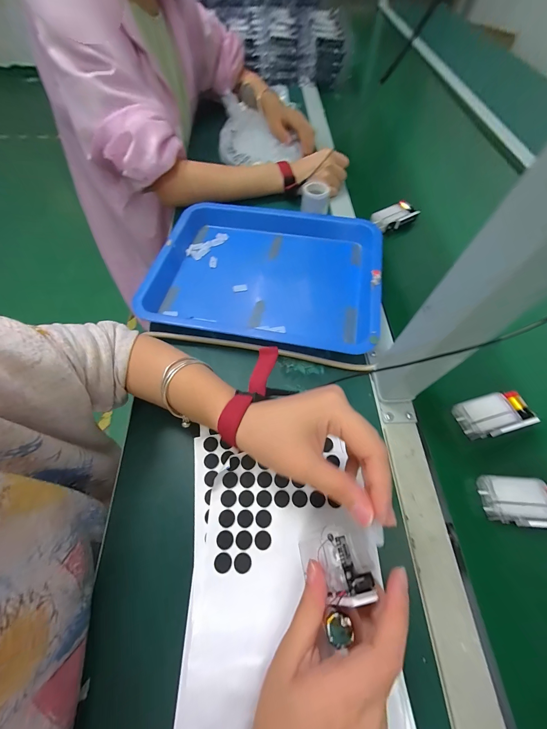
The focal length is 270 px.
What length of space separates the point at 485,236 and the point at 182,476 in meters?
0.34

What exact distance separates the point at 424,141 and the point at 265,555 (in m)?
2.20

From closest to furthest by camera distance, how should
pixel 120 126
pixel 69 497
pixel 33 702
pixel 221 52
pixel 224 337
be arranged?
pixel 33 702, pixel 69 497, pixel 224 337, pixel 120 126, pixel 221 52

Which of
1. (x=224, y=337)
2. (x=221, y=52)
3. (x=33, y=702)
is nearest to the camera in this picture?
(x=33, y=702)

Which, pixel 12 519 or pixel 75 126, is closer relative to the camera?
pixel 12 519

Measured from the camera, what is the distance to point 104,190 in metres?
0.56

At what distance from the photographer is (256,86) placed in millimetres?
600

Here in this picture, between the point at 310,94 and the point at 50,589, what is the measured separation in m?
1.19

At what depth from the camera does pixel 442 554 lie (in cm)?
25.6

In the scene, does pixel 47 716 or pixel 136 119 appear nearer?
pixel 47 716

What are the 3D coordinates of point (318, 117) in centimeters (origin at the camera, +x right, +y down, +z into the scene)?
(14.4, -79.1, 87.4)

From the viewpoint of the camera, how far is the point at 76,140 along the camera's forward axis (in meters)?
0.48

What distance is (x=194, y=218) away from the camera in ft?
1.50

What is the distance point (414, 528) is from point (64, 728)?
0.31 metres

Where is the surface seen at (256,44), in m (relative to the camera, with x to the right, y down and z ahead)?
(-0.046, -0.872, 0.744)

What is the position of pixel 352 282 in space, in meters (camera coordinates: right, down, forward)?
(0.121, -0.125, 0.419)

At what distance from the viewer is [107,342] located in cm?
26.8

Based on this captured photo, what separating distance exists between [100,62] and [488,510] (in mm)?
765

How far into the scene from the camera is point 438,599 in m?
0.24

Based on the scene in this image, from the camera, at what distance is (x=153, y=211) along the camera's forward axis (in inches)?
23.69

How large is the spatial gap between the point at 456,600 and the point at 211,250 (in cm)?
52.4

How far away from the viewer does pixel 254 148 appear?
1.884 ft

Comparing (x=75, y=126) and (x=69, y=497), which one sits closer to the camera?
(x=69, y=497)
